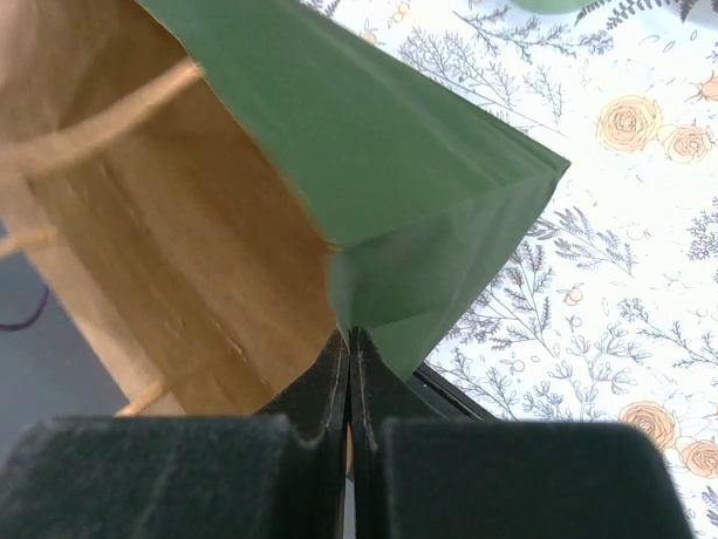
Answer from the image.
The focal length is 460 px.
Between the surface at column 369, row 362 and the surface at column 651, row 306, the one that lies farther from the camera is the surface at column 651, row 306.
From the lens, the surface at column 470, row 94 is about 365 mm away.
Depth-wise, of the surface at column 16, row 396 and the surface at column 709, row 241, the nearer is the surface at column 709, row 241.
